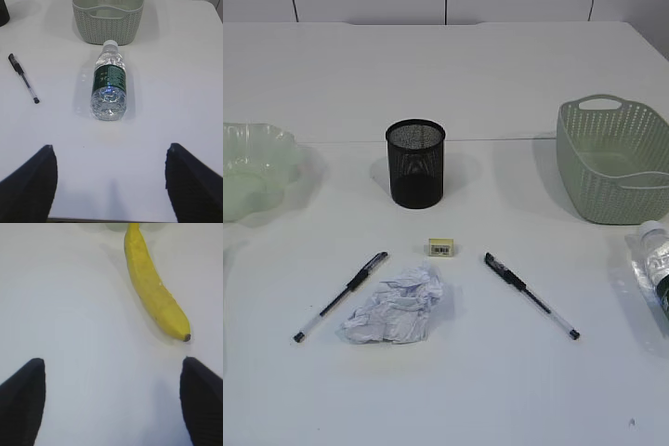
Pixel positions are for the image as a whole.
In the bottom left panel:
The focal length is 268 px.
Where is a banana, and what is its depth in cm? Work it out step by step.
Location: (154, 285)
Edge pixels: (127, 229), (177, 339)
Span in pixels = sqrt((177 - 127)**2 + (339 - 229)**2) = 121 px
Real span ~ 18.2 cm
Depth = focal length * real span / span in pixels = 268 * 18.2 / 121 = 40.3 cm
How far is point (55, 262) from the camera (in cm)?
47.5
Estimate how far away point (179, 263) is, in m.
0.47
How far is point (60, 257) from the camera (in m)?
0.48
